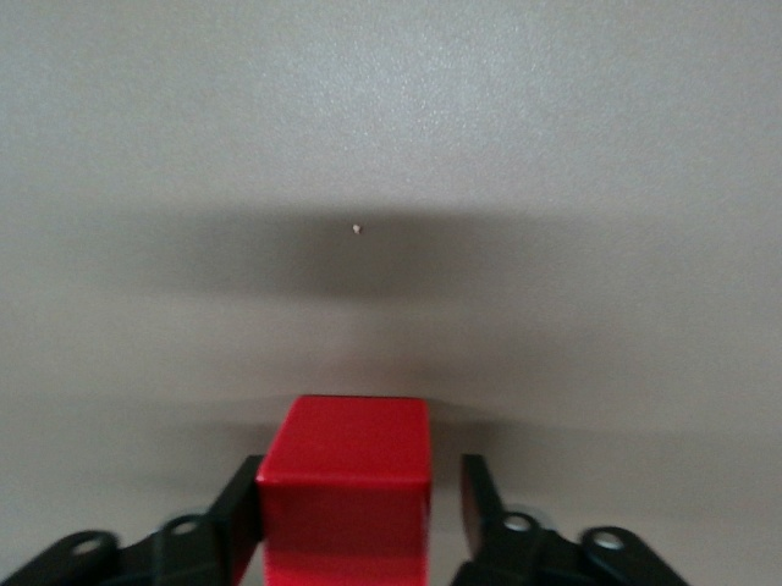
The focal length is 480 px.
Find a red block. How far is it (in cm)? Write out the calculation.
Position in the image: (346, 469)
Endpoints: (259, 490), (429, 490)
Size in pixels = 429 − 259 = 170 px
True size ≈ 4.9 cm
Distance from the camera = focal length × true size ÷ size in pixels = 480 × 4.9 ÷ 170 = 13.8 cm
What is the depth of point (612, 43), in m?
0.144
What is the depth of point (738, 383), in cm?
17.2
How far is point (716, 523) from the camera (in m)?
0.188
